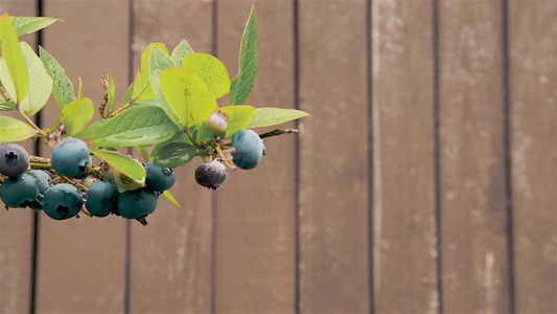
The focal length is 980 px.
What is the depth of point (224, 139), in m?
0.357
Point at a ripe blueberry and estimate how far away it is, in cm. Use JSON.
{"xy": [247, 149], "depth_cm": 35.2}
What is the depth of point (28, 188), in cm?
38.7
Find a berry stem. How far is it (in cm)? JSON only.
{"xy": [278, 132], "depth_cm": 35.4}
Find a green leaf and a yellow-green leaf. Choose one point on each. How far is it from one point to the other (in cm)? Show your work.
Green leaf: at (246, 64), depth ≈ 35.7 cm
Yellow-green leaf: at (187, 95), depth ≈ 33.2 cm
Difference in the image plane ≈ 2.3 cm
Depth difference = 35.7 - 33.2 = 2.5 cm
Straight-line distance = √(difference in the image plane² + depth difference²) = √(2.3² + 2.5²) = 3.4 cm
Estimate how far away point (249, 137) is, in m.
0.354
